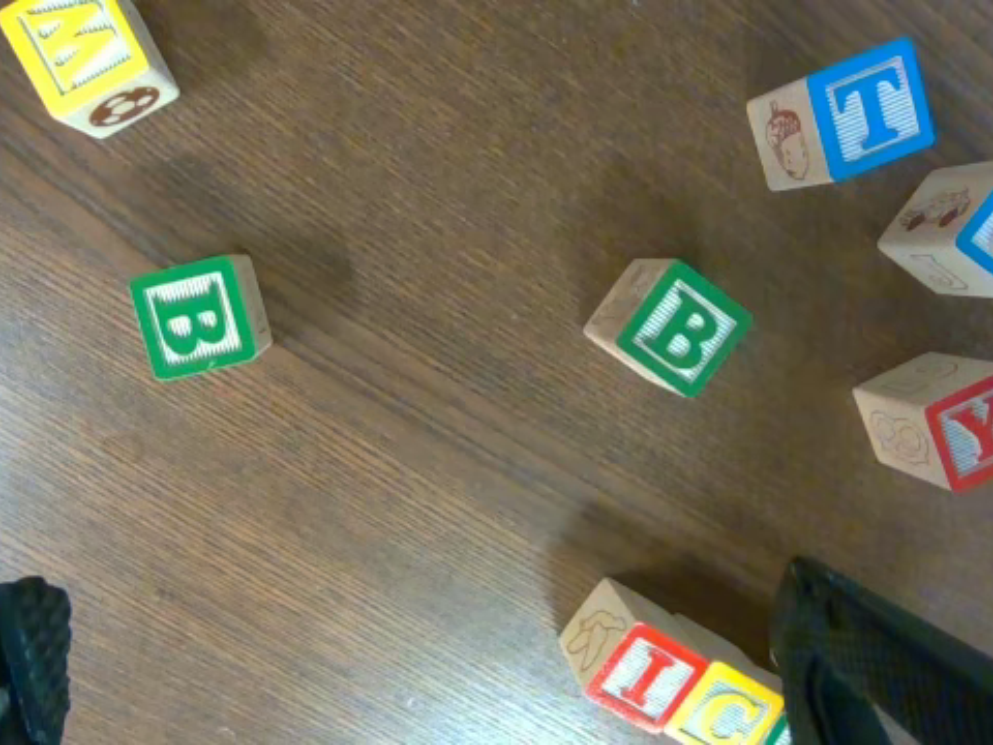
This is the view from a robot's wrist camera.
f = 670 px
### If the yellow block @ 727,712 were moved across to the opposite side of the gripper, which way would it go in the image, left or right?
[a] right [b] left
[b] left

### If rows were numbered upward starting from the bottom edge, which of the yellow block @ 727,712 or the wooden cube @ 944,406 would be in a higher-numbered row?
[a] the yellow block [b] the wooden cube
[b] the wooden cube

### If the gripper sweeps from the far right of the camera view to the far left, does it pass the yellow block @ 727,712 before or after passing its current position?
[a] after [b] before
[b] before

